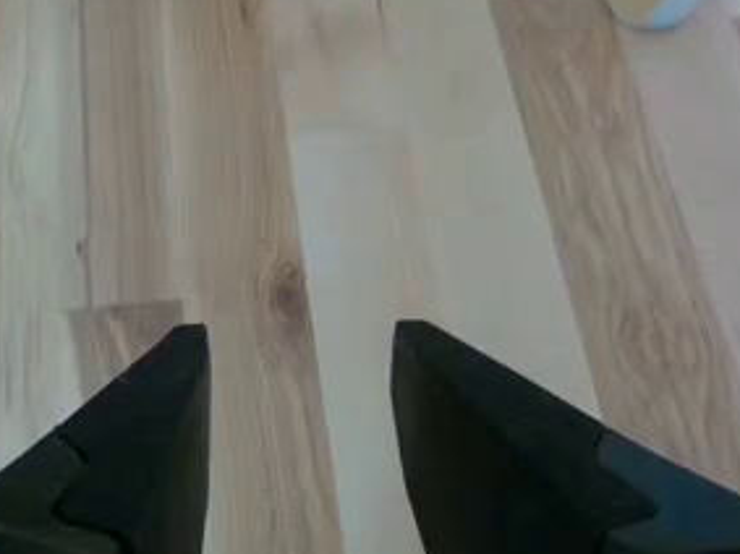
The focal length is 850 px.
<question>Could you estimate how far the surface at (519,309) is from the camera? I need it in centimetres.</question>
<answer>Approximately 30.1 cm.</answer>
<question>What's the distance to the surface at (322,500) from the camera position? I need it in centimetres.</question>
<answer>Approximately 27.2 cm.</answer>
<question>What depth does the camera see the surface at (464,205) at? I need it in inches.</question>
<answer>Approximately 12.4 in.</answer>
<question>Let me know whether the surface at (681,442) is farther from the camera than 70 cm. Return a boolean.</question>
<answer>False</answer>
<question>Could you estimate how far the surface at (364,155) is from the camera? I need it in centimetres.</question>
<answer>Approximately 31.7 cm.</answer>
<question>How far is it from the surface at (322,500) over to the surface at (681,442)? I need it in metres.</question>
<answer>Approximately 0.115 m.</answer>
